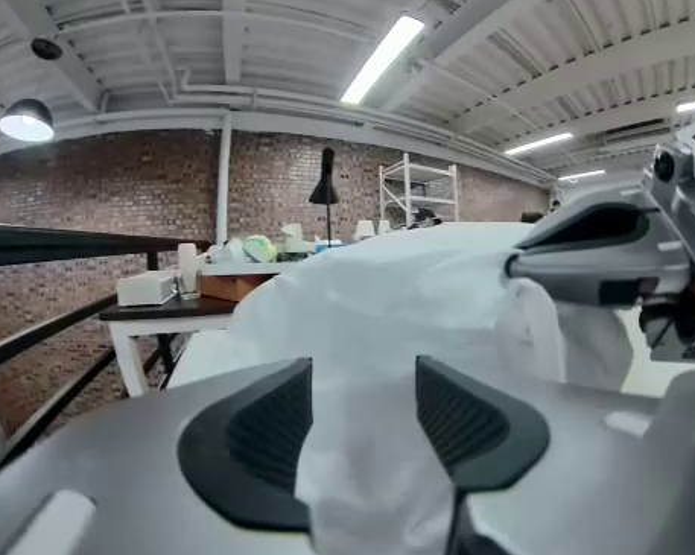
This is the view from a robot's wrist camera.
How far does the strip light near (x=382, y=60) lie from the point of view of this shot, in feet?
4.4 feet

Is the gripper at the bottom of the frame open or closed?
It's open, with a gap between the two fingers.

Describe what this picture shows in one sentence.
A wrist-camera view of a gripper with black ribbed fingers at a white plastic bag or sheet, with another gripper at the right and a cluttered table behind in a brick-walled room.

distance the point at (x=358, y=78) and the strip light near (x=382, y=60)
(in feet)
1.0 feet

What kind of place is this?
An indoor workshop or lab-like space

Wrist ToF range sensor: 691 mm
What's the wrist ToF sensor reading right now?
691 mm

